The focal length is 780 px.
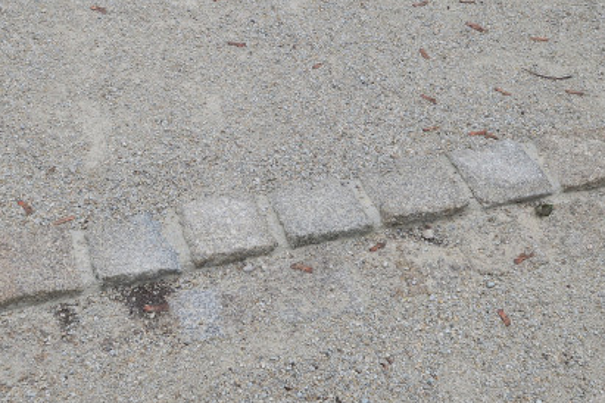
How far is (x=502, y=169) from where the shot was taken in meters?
3.26

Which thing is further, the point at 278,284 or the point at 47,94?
the point at 47,94

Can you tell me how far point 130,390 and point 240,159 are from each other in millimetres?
1130

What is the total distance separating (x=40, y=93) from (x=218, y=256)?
1223 mm

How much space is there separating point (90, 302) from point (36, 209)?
1.63 feet

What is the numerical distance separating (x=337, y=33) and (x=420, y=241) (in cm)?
134

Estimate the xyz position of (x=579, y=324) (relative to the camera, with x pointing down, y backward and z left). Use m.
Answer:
(0.44, -2.79, -0.99)

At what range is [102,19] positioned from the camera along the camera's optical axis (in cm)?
383

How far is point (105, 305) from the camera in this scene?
2715mm

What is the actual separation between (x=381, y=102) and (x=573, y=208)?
95 centimetres

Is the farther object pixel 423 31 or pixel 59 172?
pixel 423 31

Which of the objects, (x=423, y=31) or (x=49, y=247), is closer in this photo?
(x=49, y=247)

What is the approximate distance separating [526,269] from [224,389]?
1.24 metres

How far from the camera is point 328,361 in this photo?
2618 millimetres

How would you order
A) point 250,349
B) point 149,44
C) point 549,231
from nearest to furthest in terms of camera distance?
point 250,349 → point 549,231 → point 149,44

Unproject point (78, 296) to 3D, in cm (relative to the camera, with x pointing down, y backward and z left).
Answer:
(34, -274, 80)

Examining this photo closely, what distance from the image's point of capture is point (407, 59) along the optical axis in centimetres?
376

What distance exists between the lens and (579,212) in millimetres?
3179

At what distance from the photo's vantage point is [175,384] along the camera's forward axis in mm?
2518

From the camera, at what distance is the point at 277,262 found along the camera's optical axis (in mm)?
2909

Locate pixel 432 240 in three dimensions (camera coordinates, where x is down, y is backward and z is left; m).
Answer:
(0.15, -3.02, -0.50)

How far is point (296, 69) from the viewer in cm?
367

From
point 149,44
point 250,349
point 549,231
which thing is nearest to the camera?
point 250,349
